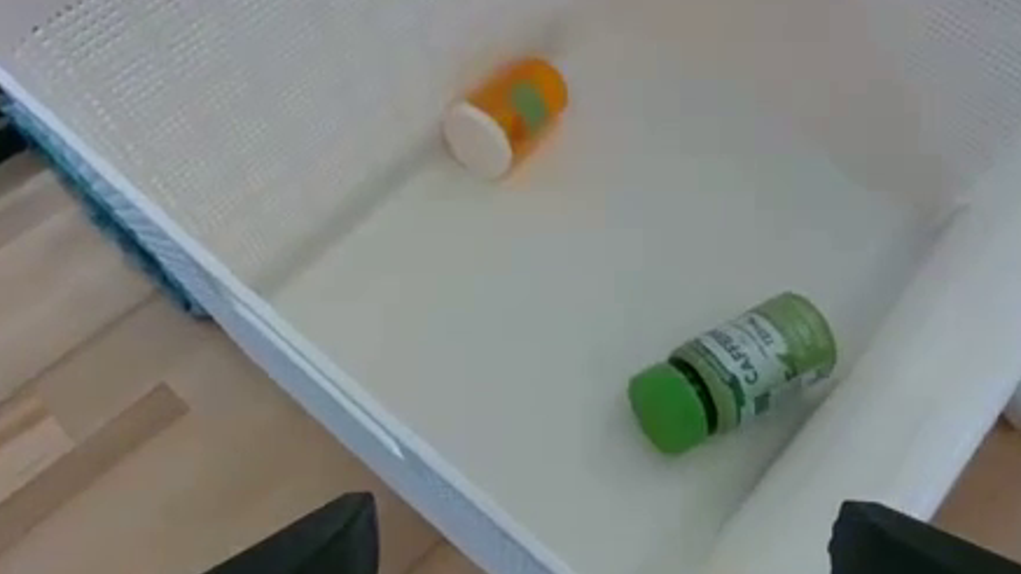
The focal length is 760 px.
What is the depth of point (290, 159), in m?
0.369
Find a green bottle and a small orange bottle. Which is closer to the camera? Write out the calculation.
Green bottle: pixel (732, 374), depth ~ 36.1 cm
Small orange bottle: pixel (501, 115), depth ~ 42.6 cm
Comparison: 36.1 < 42.6
Answer: green bottle
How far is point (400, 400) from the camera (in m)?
0.395
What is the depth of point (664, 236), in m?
0.441
